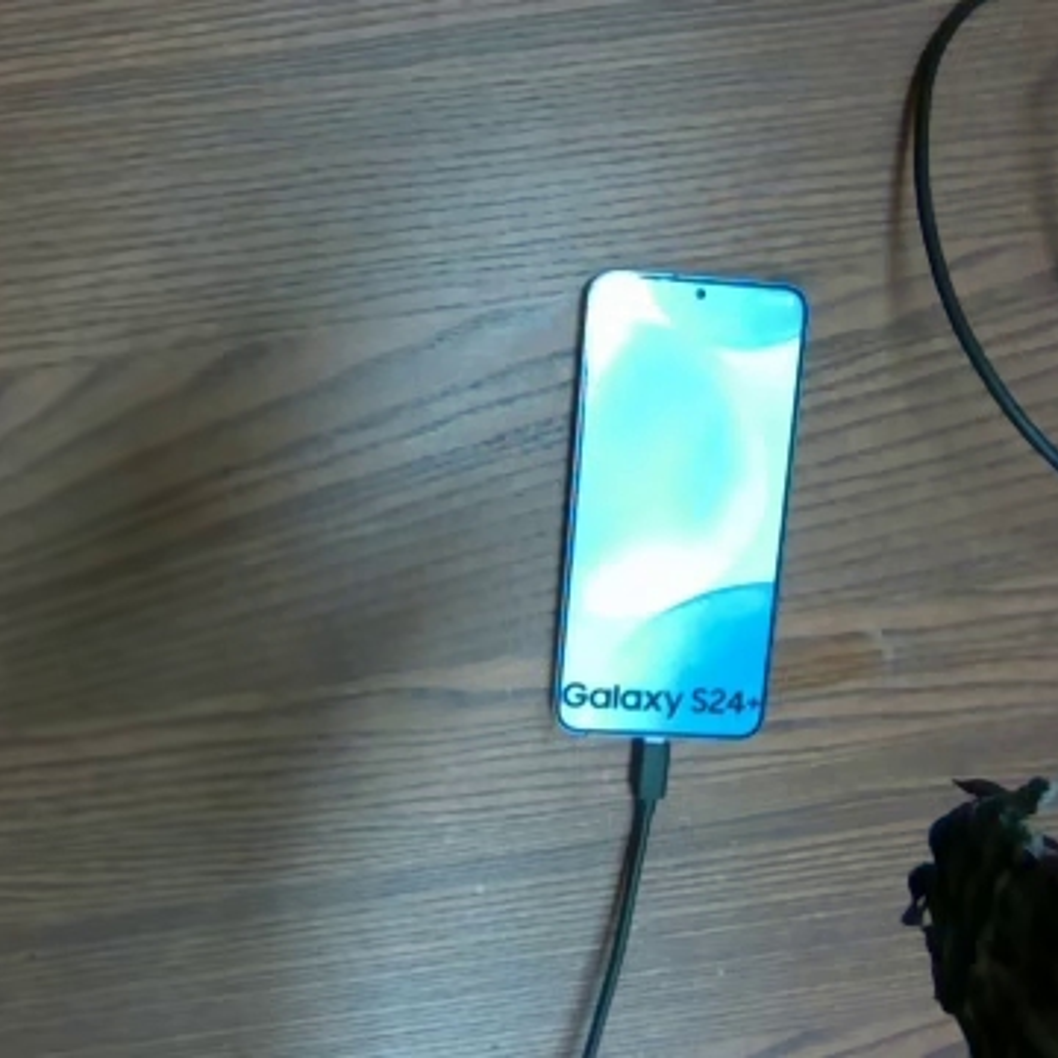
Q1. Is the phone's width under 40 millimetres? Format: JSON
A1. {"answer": false}

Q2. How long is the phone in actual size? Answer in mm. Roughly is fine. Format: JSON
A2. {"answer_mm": 158}

